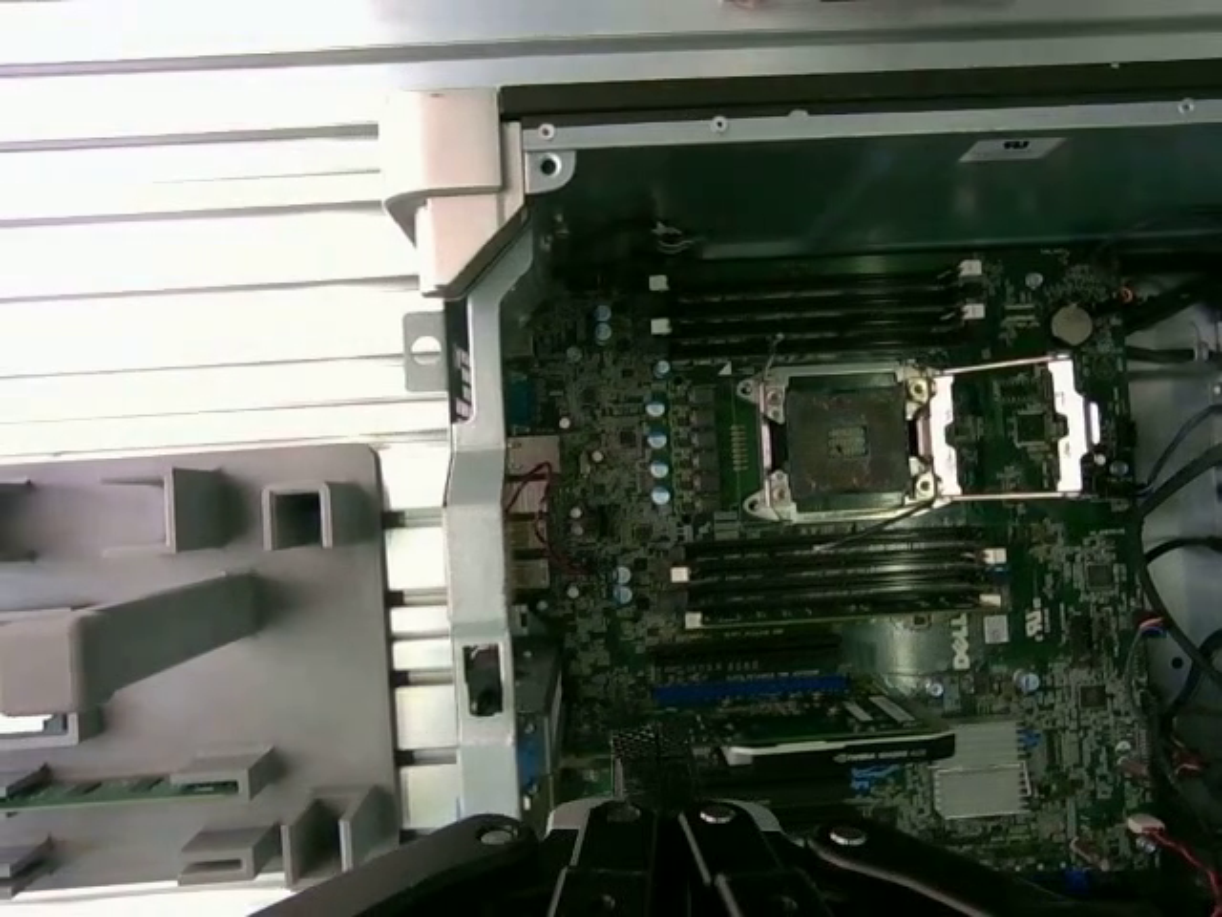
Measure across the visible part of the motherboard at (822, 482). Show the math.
Physical size ≈ 26.3 cm
Edges: (816, 260), (831, 808)
Apparent size = sqrt((831 - 816)^2 + (808 - 260)^2) = 548 px
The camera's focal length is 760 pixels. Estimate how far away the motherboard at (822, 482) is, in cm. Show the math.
Distance = focal length * physical size / apparent size = 760 * 26.3 / 548 = 36.5 cm
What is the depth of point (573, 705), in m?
0.359
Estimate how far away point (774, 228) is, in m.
0.328
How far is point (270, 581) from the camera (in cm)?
37.4
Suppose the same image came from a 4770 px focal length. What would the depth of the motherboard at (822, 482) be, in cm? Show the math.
Distance = focal length * physical size / apparent size = 4770 * 26.3 / 548 = 228.9 cm
